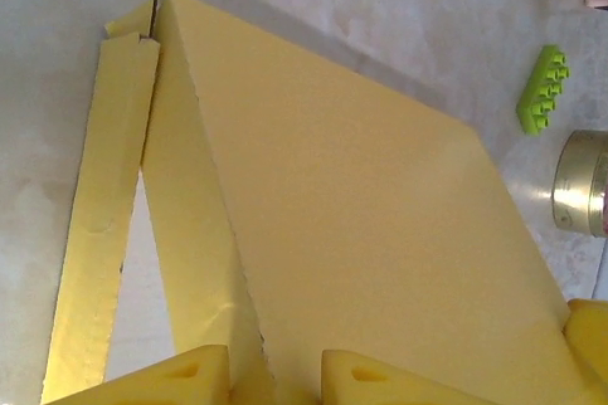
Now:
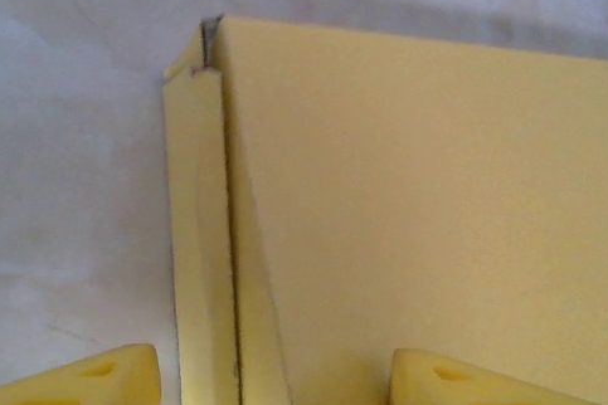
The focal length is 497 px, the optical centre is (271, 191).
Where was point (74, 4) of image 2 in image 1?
out of view
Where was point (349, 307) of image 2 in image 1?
[165, 220]
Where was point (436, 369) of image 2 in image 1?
on the gripper
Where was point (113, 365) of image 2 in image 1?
on the gripper
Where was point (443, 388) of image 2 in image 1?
on the gripper
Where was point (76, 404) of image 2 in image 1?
on the gripper
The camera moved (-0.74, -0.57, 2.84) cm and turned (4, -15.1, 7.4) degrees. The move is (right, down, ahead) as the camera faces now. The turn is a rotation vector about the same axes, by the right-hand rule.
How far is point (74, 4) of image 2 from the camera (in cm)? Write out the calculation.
Match in image 1: out of view, so can't triangulate
Depth by eye ≈ 11.7 cm
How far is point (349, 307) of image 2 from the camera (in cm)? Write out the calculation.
Match in image 1: (165, 220)
Lens distortion: small
Without the rotation = (165, 220) rotated by (-4, 15.1, -7.4) degrees = (304, 259)
Parallax in y = 259 - 307 = -48 px
Pixels from centre = 259 - 191 = 68 px
Depth = (focal length · move down - pixels from centre · move ahead) / parallax = (497 · (-0.57) - 68 · 2.84) / (-48) = (-283.29 - 193.12) / (-48) = -476.41 / (-48) = 9.9 cm
